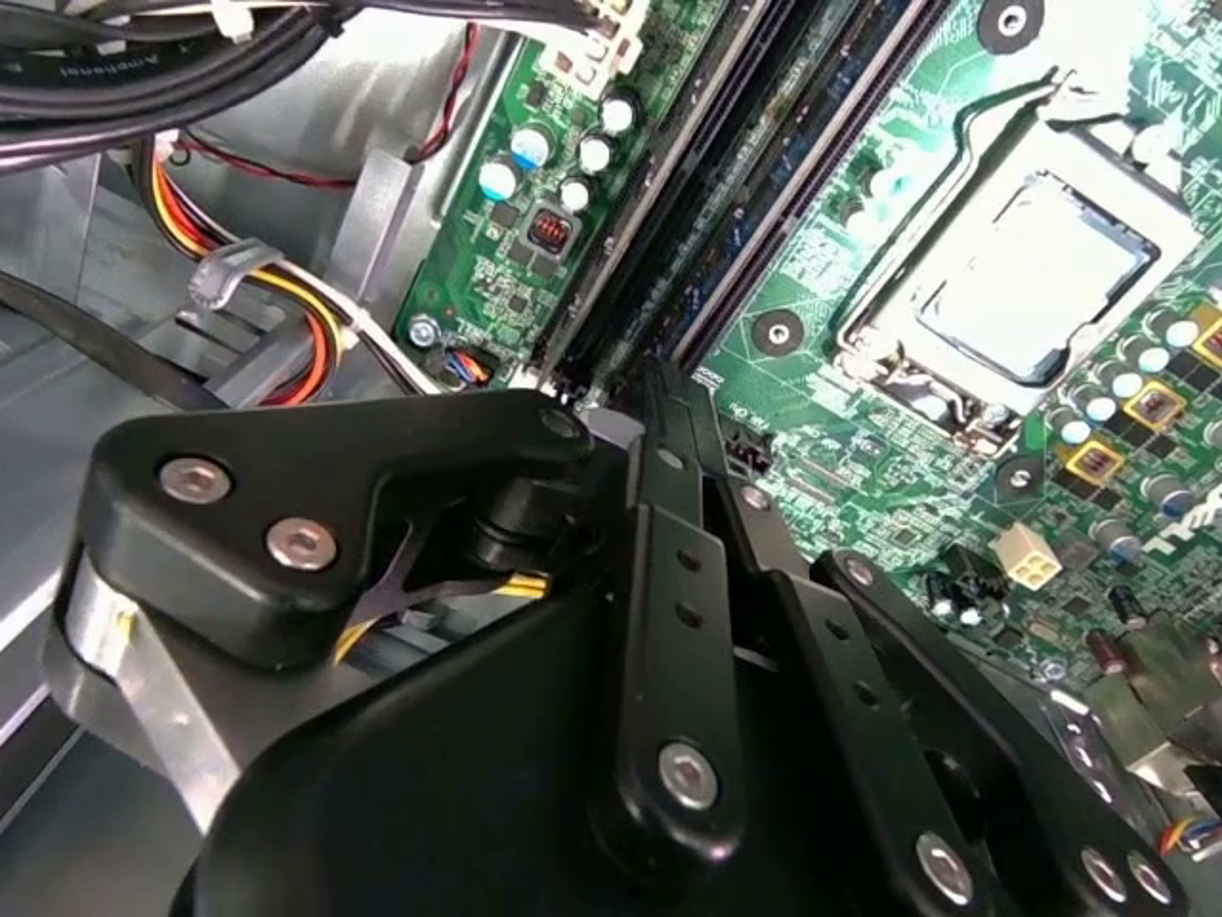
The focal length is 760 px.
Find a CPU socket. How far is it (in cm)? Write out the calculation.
Position in the image: (1045, 234)
Edge pixels: (920, 204), (1116, 330)
Apparent span = √((1116 − 920)² + (330 − 204)²) = 233 px
True span ≈ 5.3 cm
Depth = focal length × true span ÷ apparent span = 760 × 5.3 ÷ 233 = 17.3 cm
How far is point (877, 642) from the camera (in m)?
0.111
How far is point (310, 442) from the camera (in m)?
0.087
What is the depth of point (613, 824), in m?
0.061
